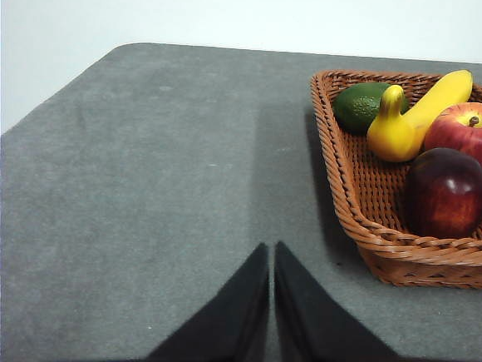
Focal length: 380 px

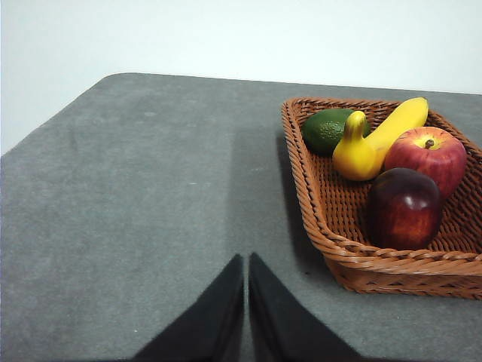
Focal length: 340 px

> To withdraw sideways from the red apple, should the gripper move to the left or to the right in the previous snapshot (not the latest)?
left
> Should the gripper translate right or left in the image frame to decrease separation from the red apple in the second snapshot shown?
right
